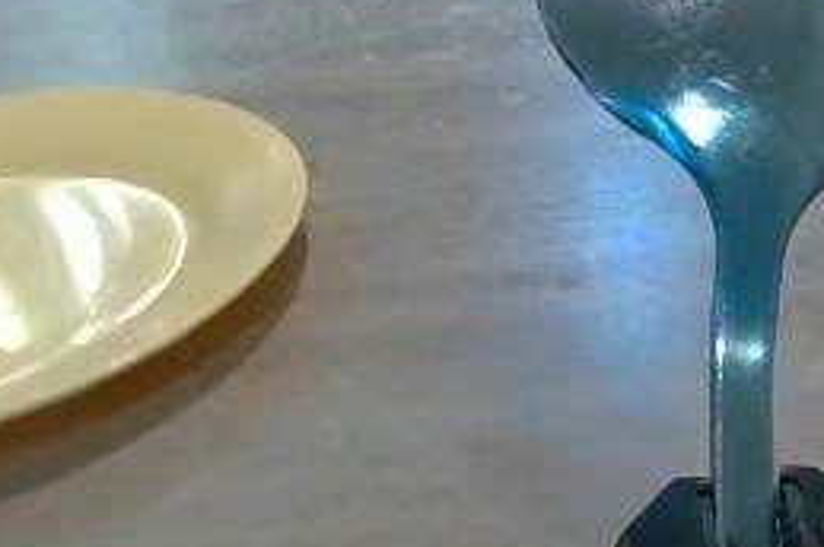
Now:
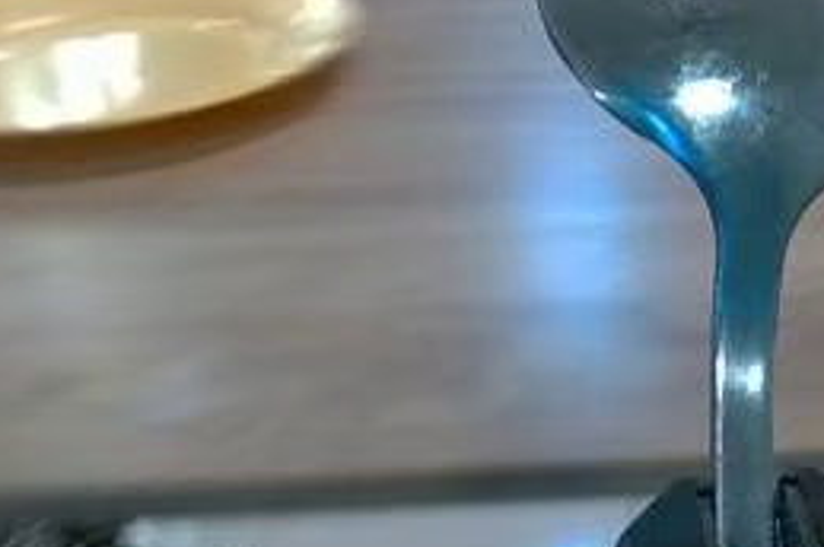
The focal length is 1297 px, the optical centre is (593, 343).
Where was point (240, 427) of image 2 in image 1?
out of view
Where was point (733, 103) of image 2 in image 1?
moved
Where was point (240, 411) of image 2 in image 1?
out of view
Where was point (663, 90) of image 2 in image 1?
moved
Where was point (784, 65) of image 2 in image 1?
moved
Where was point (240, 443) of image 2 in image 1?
out of view
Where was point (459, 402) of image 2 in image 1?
out of view
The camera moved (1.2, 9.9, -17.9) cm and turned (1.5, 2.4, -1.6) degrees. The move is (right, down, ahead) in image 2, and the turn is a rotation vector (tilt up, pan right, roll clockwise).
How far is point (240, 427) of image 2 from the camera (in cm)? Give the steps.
Match in image 1: out of view, so can't triangulate
Depth by eye: about 29.8 cm
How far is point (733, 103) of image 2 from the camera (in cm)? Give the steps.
Match in image 1: it moved, so can't triangulate
Depth by eye: about 12.0 cm
